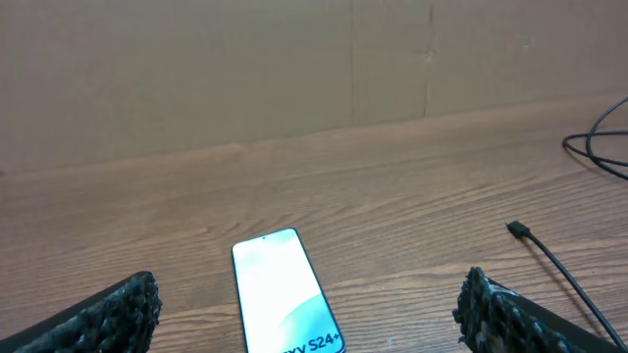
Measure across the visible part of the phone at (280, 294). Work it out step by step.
Actual size ≈ 7.4 cm
Opposite edges: (239, 301), (320, 289)
Size in pixels = √((320 - 239)² + (301 - 289)²) = 82 px
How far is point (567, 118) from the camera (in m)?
0.576
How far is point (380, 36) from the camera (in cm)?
56.0
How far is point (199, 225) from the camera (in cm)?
40.3
